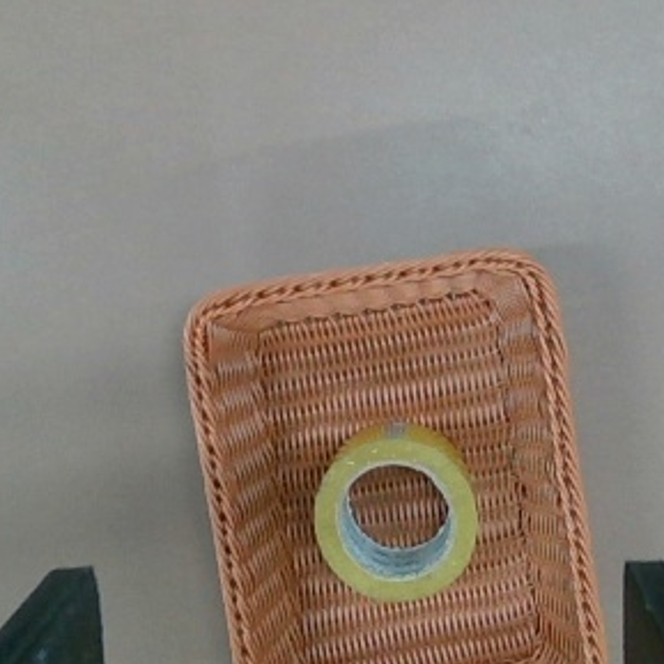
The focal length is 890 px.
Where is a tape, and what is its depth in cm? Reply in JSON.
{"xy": [387, 573], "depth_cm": 60.6}
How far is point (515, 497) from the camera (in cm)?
63.8
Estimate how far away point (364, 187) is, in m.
0.635
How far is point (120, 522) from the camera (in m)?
0.649
